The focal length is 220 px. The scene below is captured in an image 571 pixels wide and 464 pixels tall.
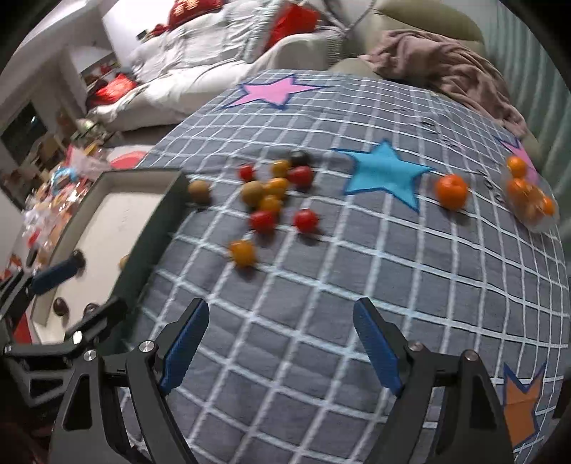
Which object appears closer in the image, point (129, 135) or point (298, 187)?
point (298, 187)

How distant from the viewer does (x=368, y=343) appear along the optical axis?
3.58 inches

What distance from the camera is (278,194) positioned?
210 millimetres

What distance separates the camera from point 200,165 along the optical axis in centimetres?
27.3

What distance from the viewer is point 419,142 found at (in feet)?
0.80

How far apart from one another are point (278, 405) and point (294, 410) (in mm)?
12

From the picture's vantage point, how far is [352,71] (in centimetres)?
58.9

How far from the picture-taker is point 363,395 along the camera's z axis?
12.0 centimetres

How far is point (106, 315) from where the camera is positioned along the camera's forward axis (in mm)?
103

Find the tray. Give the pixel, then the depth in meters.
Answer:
(114, 221), 0.247 meters

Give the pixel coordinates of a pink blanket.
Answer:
(445,78)

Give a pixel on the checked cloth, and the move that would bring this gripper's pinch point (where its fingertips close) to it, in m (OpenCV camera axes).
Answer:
(321, 285), offset (0.032, -0.003, 0.040)

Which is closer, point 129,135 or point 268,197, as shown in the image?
point 268,197

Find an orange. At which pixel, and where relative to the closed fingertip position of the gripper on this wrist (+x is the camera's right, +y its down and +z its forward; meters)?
(451, 190), offset (0.172, -0.090, 0.037)

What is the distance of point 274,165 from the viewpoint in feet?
0.74

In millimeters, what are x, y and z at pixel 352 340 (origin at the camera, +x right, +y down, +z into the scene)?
(53, 71, 144)

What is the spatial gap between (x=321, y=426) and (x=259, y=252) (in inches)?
6.01

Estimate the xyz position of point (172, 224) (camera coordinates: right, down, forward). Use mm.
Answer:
(-122, -22, 229)

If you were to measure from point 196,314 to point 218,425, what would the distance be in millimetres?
108

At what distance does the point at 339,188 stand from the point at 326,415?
0.677 ft
